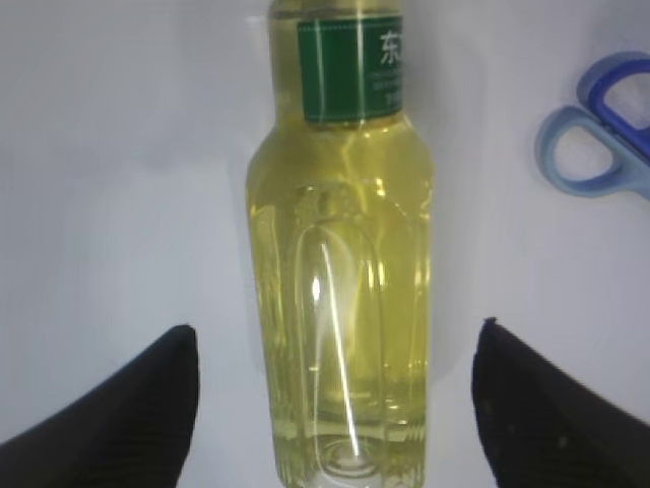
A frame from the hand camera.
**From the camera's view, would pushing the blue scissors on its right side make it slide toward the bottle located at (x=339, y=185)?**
Yes

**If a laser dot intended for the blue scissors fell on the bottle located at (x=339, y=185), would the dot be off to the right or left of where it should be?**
Left

